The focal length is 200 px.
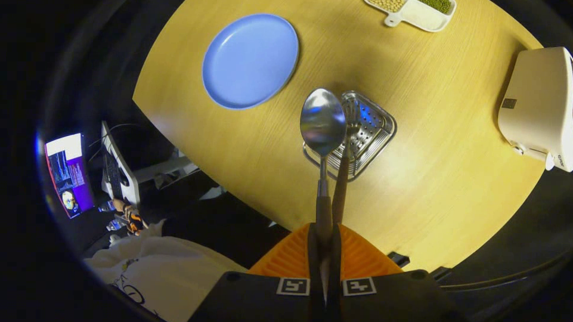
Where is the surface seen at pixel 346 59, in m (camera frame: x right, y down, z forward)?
(0.086, -0.182, 0.257)

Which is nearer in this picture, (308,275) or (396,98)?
(308,275)

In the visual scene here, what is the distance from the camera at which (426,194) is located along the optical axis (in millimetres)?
263

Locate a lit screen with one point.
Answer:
(68, 172)

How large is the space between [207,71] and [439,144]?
447mm

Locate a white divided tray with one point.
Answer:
[411, 2]

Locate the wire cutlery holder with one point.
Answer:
(369, 130)

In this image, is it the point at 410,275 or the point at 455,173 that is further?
the point at 455,173

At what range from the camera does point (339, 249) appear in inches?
3.92

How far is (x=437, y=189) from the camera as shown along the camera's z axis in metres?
0.253

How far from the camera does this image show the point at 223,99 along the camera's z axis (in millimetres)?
337

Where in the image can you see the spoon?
[322,121]

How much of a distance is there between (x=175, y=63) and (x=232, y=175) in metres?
0.370

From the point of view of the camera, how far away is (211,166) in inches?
16.15

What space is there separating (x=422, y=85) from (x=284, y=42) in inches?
9.54

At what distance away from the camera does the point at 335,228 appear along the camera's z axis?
0.415ft

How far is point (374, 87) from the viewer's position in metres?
0.253

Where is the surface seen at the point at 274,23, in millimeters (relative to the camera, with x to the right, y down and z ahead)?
(-38, -277, 267)

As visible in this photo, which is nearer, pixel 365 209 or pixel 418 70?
pixel 418 70

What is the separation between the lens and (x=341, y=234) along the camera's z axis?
0.386 ft

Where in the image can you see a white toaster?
[542,107]

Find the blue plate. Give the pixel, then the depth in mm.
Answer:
(250,60), 308 mm

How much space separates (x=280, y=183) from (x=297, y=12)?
1.215 ft
